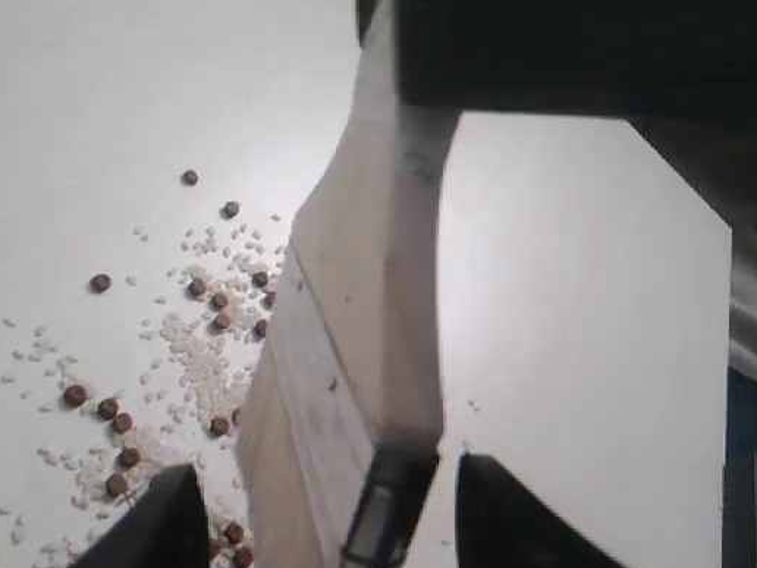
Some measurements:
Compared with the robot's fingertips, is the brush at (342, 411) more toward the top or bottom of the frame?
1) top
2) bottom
1
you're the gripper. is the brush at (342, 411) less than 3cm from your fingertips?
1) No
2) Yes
2
